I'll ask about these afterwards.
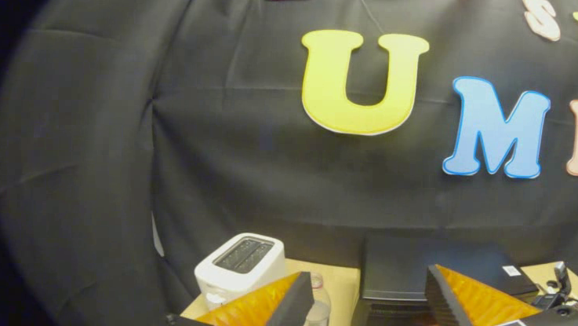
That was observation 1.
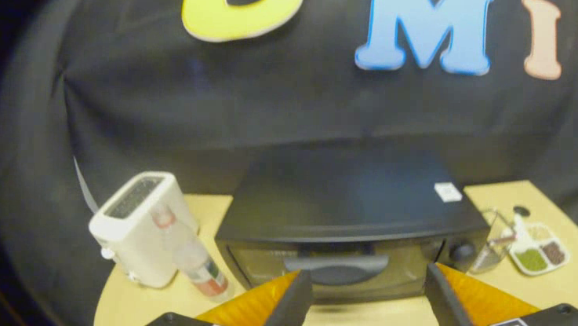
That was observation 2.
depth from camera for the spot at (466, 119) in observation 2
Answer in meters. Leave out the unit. 0.530
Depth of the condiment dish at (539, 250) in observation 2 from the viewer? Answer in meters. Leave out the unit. 0.267
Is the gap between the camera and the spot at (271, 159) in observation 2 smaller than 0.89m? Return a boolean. True
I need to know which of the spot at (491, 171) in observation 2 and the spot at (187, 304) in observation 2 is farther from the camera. spot at (491, 171) in observation 2
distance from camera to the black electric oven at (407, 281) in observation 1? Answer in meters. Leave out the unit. 0.347
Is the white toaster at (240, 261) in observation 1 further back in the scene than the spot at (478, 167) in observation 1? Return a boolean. False
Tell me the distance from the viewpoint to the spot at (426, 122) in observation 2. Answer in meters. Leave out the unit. 0.559
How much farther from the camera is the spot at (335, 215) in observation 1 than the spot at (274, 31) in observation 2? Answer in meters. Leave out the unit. 0.176
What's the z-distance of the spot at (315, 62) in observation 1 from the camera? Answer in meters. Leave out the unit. 0.645
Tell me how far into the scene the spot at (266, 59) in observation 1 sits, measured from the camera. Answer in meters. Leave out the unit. 0.693
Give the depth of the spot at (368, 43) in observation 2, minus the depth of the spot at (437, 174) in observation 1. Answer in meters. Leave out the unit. -0.098
